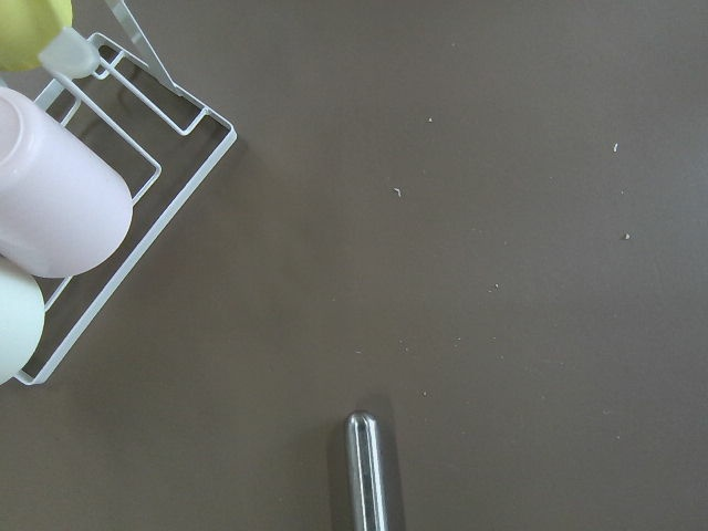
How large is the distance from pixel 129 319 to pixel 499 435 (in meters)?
0.28

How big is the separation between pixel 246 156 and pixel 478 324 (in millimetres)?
214

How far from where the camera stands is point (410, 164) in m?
0.39

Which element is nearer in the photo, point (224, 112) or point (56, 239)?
point (56, 239)

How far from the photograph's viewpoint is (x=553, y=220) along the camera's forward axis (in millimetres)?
393

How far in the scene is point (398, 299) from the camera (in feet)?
1.24

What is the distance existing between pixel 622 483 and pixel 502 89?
0.31m

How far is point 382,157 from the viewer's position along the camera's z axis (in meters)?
0.39

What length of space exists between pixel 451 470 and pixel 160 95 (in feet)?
1.15

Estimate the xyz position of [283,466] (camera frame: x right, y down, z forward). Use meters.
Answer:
(-0.049, 0.137, 0.357)

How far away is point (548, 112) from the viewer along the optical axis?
1.332 ft

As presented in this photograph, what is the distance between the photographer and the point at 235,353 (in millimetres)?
367

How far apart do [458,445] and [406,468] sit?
4.0 cm

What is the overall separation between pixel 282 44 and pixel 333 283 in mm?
194

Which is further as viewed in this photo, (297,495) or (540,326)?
(540,326)

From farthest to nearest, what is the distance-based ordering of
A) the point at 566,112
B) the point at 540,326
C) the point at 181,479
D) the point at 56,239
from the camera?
the point at 566,112 > the point at 540,326 > the point at 181,479 > the point at 56,239

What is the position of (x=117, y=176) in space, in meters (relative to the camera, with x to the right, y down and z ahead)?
(-0.136, -0.053, 0.296)

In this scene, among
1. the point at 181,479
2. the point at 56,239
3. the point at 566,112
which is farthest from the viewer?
the point at 566,112

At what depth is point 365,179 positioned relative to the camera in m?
0.39

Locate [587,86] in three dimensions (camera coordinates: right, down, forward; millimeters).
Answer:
(187, -145, 411)

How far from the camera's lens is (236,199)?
0.38 m

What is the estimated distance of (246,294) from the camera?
1.225 feet

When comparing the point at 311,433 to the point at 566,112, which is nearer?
the point at 311,433
